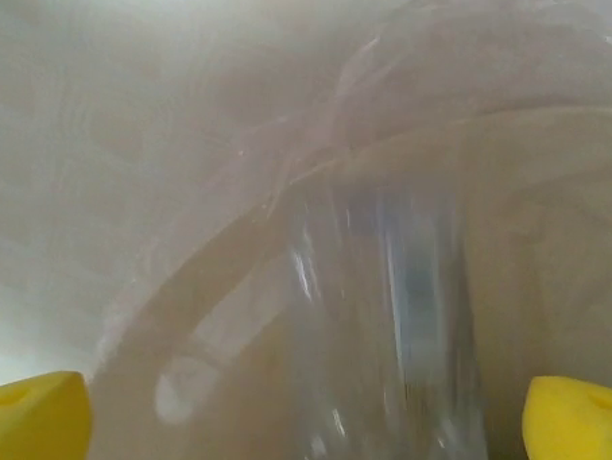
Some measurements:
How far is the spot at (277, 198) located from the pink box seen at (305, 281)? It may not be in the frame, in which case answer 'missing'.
missing
